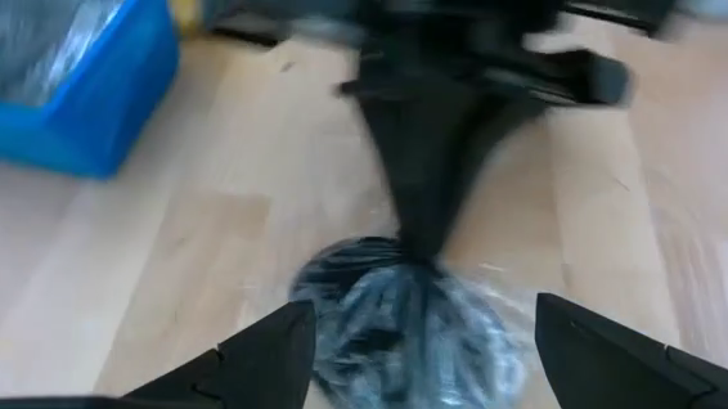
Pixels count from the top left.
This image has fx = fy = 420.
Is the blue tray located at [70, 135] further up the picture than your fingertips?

yes

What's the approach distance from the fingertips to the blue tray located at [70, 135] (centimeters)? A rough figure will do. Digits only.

7

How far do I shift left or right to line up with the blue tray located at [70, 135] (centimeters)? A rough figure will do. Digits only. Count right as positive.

-14

